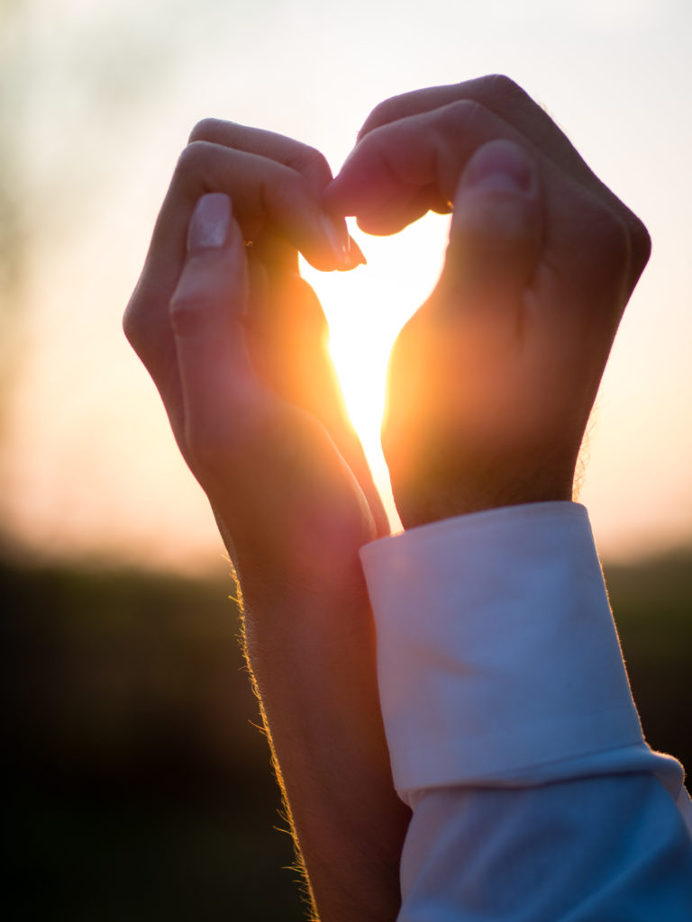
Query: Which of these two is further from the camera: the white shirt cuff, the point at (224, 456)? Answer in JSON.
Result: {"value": "point at (224, 456)"}
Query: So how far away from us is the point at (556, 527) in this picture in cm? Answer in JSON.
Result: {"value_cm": 23.0}
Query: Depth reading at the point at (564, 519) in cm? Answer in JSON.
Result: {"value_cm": 23.2}
